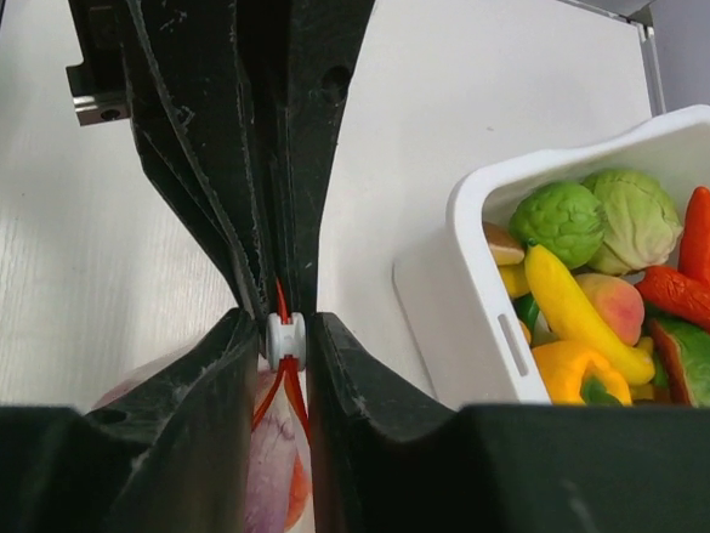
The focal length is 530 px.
From the lens, the spot at (87, 317) is about 14.0 inches away.
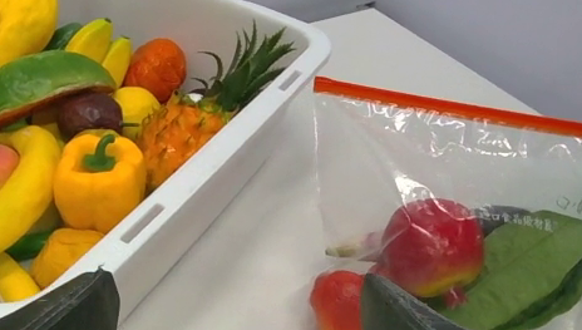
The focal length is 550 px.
From the lens, the spot at (136, 168) is about 16.9 inches away.
